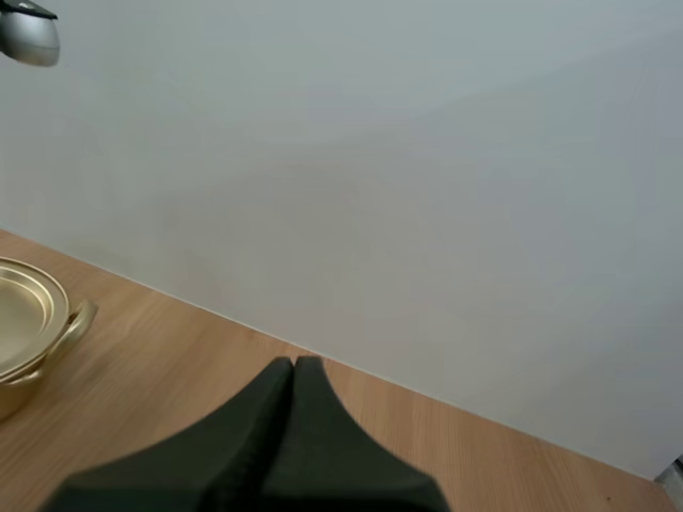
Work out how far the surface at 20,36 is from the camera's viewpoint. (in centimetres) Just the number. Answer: 23
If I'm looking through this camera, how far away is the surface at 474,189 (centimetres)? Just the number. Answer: 39
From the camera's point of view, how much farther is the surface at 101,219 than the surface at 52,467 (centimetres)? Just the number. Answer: 18
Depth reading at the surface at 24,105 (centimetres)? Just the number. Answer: 44
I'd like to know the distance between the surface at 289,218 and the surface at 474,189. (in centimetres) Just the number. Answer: 19
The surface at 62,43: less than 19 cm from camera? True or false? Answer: false
